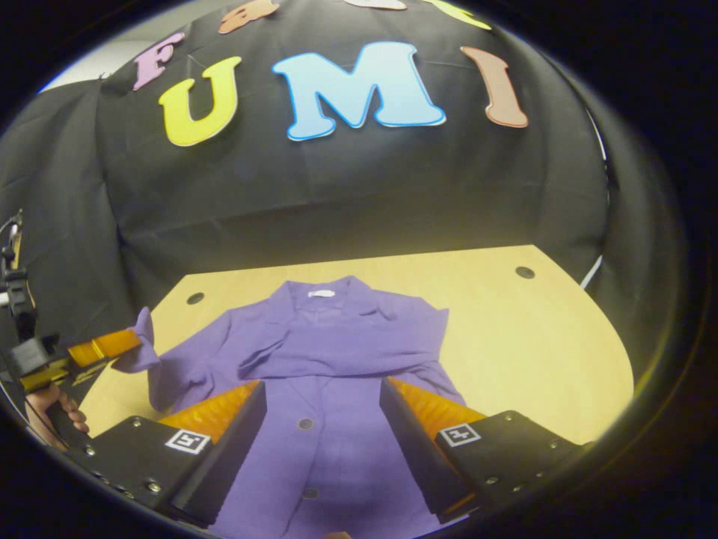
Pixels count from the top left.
what's the real distance the spot at (x=499, y=256) to the purple buttoned garment located at (x=332, y=389)
[metres] Round it.
0.50 m
what's the real distance the spot at (x=209, y=382) to the spot at (x=280, y=253)
[metres] Round it.
0.41 m
what's the real distance the spot at (x=351, y=221) to the spot at (x=345, y=369)
[metres] Round it.
0.38 m
what's the real distance the spot at (x=167, y=314) to the spot at (x=429, y=178)
[metres] Round it.
0.73 m
Under 0.2 m from the camera, the spot at (x=209, y=382)? Return a boolean.
False
